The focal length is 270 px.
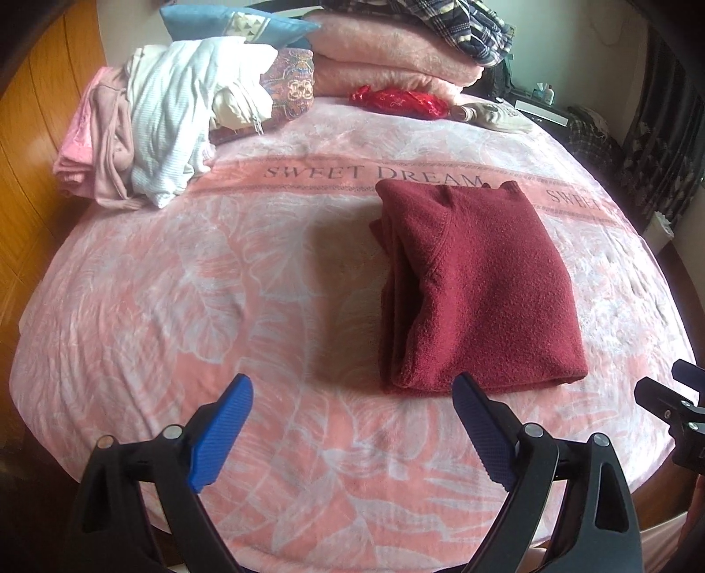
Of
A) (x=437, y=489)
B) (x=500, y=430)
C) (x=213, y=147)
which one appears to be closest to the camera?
(x=500, y=430)

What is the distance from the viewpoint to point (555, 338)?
0.202 metres

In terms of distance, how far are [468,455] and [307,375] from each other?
6.56 inches

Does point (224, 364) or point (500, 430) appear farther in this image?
point (224, 364)

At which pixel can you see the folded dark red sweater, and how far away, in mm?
(476, 287), 233 mm

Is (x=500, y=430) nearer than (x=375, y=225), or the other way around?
(x=500, y=430)

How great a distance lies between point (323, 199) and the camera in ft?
1.259

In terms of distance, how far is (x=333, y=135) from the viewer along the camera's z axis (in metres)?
0.522

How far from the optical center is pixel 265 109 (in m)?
0.430

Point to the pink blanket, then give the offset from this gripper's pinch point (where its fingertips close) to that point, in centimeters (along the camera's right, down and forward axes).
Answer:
(176,308), offset (-21.5, -2.5, 15.6)

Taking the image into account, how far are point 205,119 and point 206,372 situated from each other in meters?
0.466

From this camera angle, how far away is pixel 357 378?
0.795 feet

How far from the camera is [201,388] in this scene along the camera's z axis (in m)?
0.235

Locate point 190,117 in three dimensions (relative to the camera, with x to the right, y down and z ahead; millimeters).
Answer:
(-298, -339, 351)

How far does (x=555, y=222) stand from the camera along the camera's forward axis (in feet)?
1.171

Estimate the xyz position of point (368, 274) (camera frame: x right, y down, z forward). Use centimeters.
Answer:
(2.0, -3.0, 30.3)

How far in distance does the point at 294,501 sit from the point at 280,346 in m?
0.151

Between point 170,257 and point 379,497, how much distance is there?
0.403 meters

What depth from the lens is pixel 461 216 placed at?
0.858 feet
